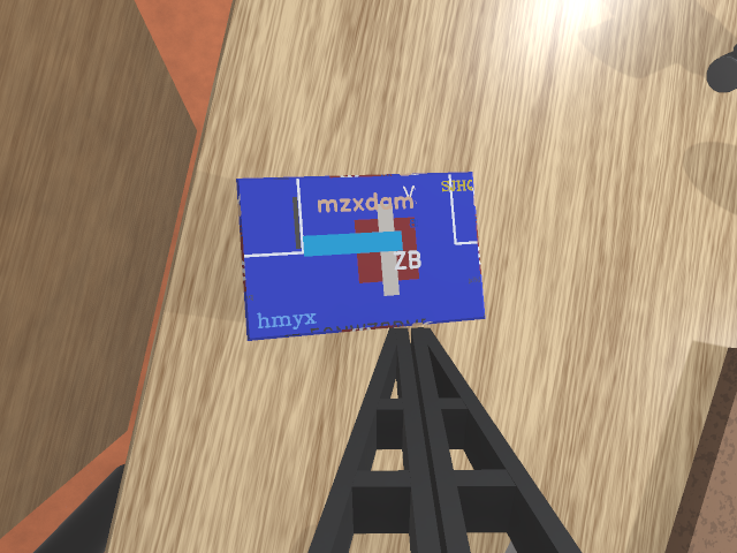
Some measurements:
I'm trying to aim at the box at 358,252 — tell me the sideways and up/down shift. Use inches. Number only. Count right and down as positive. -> [-0.5, -0.6]
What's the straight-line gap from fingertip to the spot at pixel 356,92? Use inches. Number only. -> 6.4
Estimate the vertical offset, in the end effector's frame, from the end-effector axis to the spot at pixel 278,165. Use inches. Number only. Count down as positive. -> -0.7
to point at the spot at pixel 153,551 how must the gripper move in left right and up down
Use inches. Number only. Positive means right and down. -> [-4.2, 5.3]
